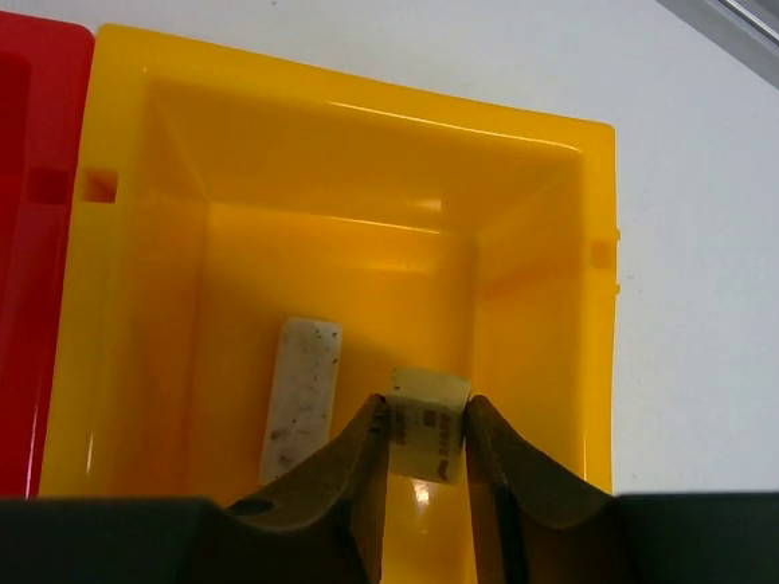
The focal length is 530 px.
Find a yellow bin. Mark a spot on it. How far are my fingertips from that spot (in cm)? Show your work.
Where the fingertips would meet: at (427, 408), depth ≈ 14.9 cm
Yellow bin: at (257, 191), depth ≈ 16.2 cm
Ahead = object depth − fingertip depth = 16.2 − 14.9 = 1.3 cm
Right of the fingertips ≈ -5.3 cm
Down from the fingertips ≈ -6.5 cm
Distance = √(ahead² + right² + down²) = √(1.3² + (-5.3)² + (-6.5)²) = 8.5 cm
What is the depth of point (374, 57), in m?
0.20
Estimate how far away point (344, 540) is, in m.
0.07
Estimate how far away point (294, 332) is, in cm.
17.0
